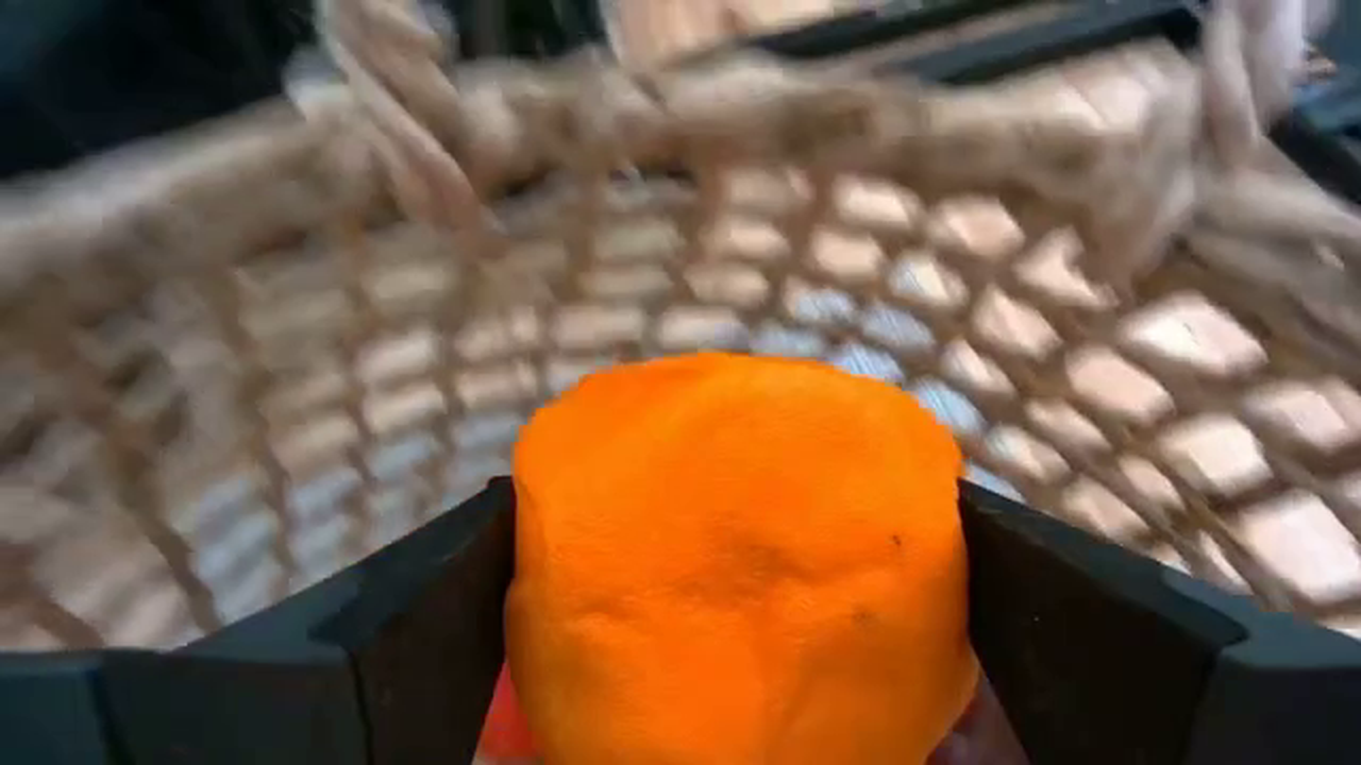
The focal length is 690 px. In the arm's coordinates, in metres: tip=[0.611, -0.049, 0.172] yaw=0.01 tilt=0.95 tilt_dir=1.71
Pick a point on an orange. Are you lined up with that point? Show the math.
Orange: at (732, 564)
Going straight down, the gripper lands at: (741, 502)
Gap right in the picture ≈ 0.000 m
Gap up in the picture ≈ -0.015 m
Picture right, in the arm's axes = (cos(yaw), sin(yaw)) = (cos(0.01), sin(0.01)) = (1.000, 0.010)
Picture up, in the arm's axes = (-sin(yaw), cos(yaw)) = (-0.010, 1.000)
Move = gap right × picture right + gap up × picture up = 0.000 × (1.000, 0.010) + (-0.015) × (-0.010, 1.000) = (0.000, -0.015) m
New position = tip + move = (0.611, -0.049) + (0.000, -0.015) = (0.611, -0.064) m
Length of the move = √(0.000² + (-0.015)²) = 0.015 m
Lined up (within 0.02 m)? 0.015 < 0.02, so yes
